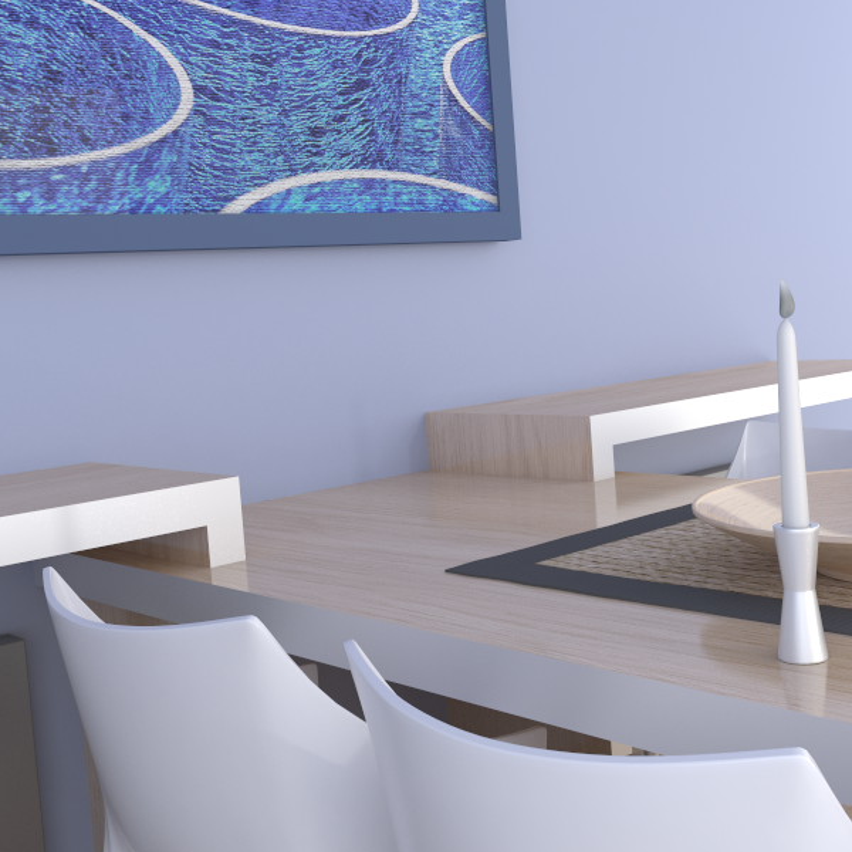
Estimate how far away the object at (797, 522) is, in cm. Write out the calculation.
Edges: (787, 286), (795, 664)
True size ≈ 34.3 cm
Size in pixels = √((795 − 787)² + (664 − 286)²) = 378 px
Focal length ≈ 1260 px
Distance = focal length × true size / size in pixels = 1260 × 34.3 / 378 = 114.3 cm
